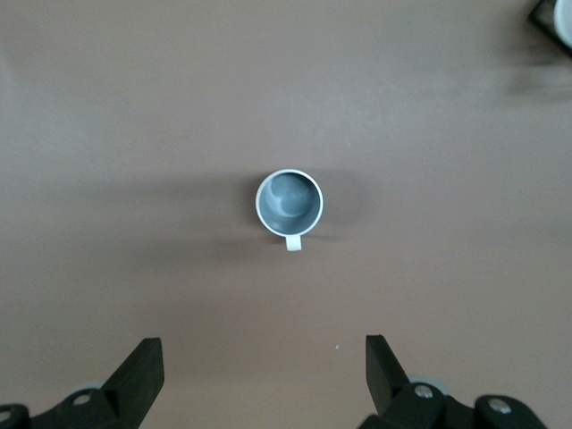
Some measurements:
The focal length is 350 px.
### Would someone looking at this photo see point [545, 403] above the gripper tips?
No.

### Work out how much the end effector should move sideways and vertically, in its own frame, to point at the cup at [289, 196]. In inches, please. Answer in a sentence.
In the gripper frame, pointing the fingers straight at the cup at [289, 196] calls for a shift of 0.6 inches right and 1.9 inches up.

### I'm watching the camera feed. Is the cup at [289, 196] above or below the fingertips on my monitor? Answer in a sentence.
In the picture, the cup at [289, 196] is above the fingertips.

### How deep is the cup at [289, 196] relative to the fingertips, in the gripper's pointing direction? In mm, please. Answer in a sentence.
Only counting the approach direction, the cup at [289, 196] is forward of the fingertip plane by 354 millimeters.

